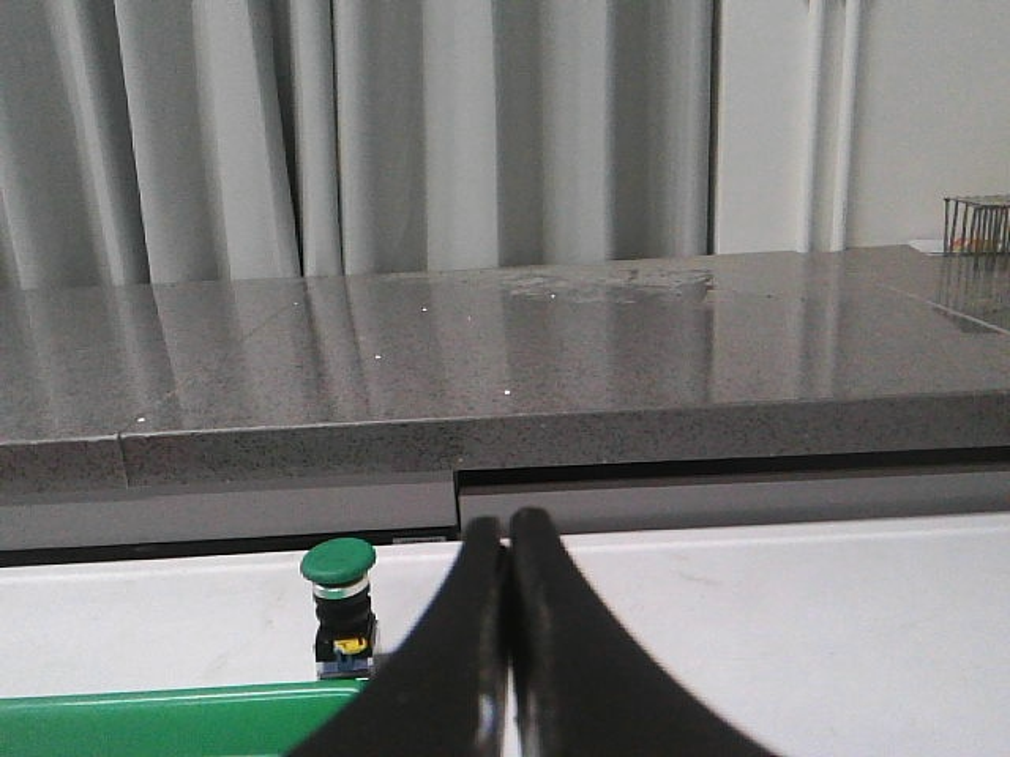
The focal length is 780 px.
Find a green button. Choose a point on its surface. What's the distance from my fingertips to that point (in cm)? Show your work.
Where the fingertips would meet: pixel (520, 573), depth ≈ 11.7 cm
Green button: pixel (338, 560), depth ≈ 40.2 cm
Forward = object depth − fingertip depth = 40.2 − 11.7 = 28.5 cm
Right of the fingertips ≈ -8.6 cm
Down from the fingertips ≈ 7.2 cm
Straight-line distance = √(forward² + right² + down²) = √(28.5² + (-8.6)² + 7.2²) = 30.6 cm
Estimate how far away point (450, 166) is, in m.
1.111
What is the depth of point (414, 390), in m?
0.599
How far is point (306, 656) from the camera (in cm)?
44.8
